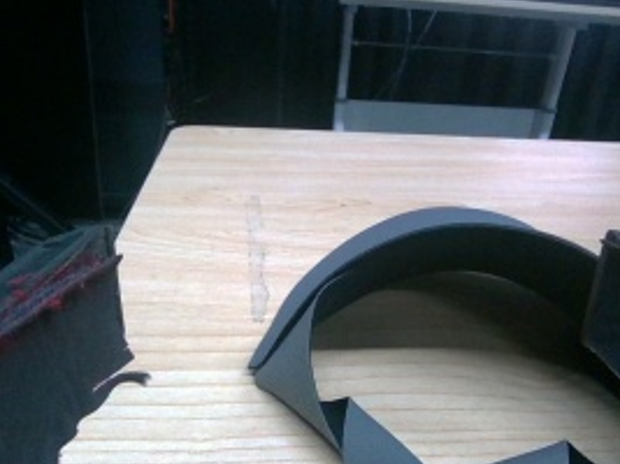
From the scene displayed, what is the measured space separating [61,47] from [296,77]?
2.351 ft

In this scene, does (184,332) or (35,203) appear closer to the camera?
(184,332)

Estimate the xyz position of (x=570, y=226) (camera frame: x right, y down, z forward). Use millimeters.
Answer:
(182, -4, 353)

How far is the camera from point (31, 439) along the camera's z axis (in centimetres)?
6.5

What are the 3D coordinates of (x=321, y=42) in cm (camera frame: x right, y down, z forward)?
(3.8, -63.0, 167.9)

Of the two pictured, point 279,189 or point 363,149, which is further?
point 363,149

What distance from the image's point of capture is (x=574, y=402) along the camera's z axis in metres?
0.198

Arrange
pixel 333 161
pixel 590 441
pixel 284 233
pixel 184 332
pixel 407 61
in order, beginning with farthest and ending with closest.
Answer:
pixel 407 61
pixel 333 161
pixel 284 233
pixel 184 332
pixel 590 441

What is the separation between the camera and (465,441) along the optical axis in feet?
0.583

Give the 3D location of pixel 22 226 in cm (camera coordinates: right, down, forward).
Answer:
(-82.1, -1.6, 142.6)

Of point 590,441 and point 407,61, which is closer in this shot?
point 590,441

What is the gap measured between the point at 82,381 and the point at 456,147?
1.608ft

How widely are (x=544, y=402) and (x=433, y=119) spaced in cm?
172.6

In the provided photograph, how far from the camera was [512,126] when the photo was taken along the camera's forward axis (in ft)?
6.088

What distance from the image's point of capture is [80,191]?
1.459 metres

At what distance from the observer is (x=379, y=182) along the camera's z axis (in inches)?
16.10

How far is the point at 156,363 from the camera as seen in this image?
0.204 metres

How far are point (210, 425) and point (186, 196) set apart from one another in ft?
0.693

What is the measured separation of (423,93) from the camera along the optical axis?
1962 millimetres

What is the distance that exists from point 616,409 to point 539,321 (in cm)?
5.6

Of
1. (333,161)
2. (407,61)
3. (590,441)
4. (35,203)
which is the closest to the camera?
(590,441)

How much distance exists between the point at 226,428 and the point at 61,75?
137.4cm

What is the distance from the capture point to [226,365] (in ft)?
0.672
